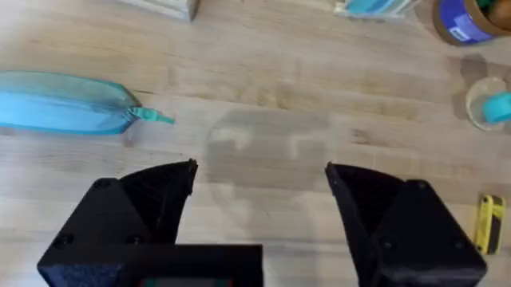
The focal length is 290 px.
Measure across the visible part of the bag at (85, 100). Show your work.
True size ≈ 8.1 cm
Opposite edges: (83, 133), (88, 78)
Size in the image = √((88 − 83)² + (133 − 78)²) = 55 px
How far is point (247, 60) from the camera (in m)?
0.481
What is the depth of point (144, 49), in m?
0.460
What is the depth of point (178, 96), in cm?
46.7
